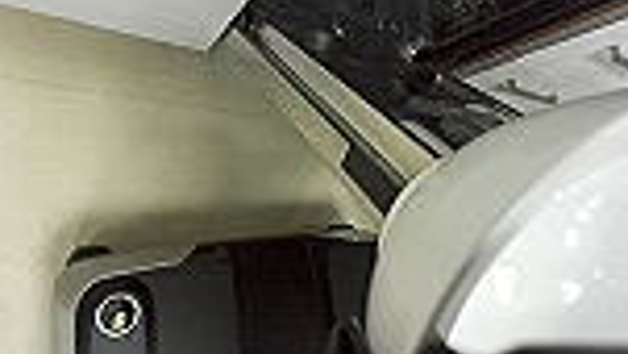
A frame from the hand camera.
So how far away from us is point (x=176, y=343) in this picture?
54.9 centimetres.
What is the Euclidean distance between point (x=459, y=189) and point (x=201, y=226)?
77.7 centimetres.
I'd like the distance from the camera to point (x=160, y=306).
54.8 centimetres.
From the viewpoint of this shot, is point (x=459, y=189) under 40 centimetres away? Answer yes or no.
Yes.
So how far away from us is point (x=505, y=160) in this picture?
16.1 centimetres.
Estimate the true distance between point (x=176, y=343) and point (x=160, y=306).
6.0 centimetres.
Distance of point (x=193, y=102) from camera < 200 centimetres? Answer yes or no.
Yes.
